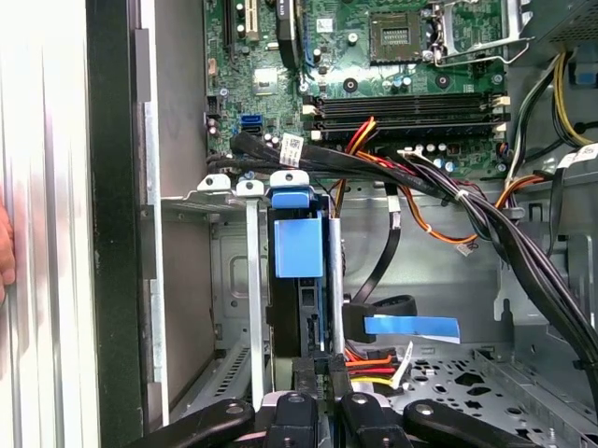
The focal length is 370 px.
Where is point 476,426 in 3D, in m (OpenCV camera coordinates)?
(0.048, 0.053, 0.098)

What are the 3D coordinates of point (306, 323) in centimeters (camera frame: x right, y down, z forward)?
(0.4, 4.4, 17.0)

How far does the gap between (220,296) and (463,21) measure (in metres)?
0.304

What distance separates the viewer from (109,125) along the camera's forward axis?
0.153 metres

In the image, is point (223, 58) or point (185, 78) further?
point (223, 58)

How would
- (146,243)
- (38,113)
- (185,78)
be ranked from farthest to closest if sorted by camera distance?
(38,113)
(185,78)
(146,243)

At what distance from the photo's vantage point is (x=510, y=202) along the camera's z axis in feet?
0.910

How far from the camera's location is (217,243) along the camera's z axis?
32.2 cm

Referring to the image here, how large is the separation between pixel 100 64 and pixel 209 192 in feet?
0.226

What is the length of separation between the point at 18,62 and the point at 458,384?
45.9 centimetres

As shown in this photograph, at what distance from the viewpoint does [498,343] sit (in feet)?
1.026

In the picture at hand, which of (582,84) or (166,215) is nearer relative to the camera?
(166,215)

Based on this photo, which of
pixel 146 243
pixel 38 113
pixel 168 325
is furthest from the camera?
pixel 38 113

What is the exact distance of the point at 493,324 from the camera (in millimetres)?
313

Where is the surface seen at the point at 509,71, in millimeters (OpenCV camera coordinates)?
(177, -131, 306)

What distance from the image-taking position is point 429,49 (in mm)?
298

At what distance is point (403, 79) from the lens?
294mm

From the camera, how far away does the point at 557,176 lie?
0.743 feet

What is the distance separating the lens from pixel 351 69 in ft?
0.995

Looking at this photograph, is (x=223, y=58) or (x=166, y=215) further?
(x=223, y=58)

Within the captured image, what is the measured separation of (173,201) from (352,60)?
0.207 metres

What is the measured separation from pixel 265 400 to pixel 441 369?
0.221m

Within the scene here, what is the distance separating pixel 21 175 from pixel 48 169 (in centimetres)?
2.7
